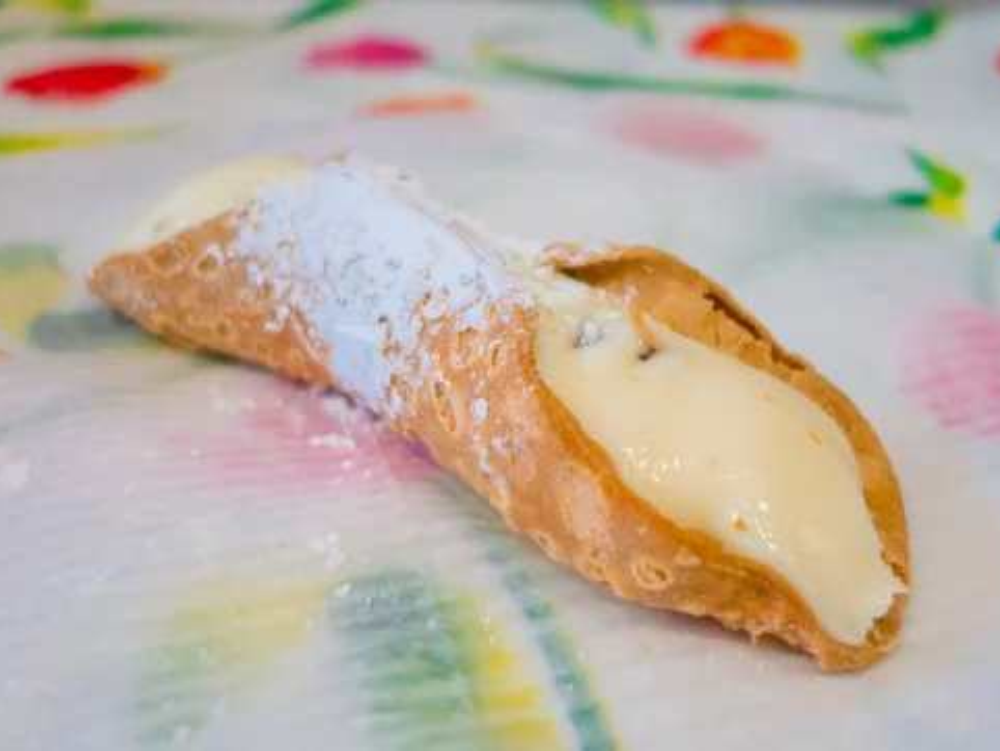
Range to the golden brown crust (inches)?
About 9.2 in from the camera.
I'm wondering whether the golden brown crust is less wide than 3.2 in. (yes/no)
Yes
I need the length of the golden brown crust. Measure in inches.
4.6 in end to end.
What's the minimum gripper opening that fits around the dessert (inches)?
About 1.6 in.
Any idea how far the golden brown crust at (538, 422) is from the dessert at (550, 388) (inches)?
Looks like 0.2 in.
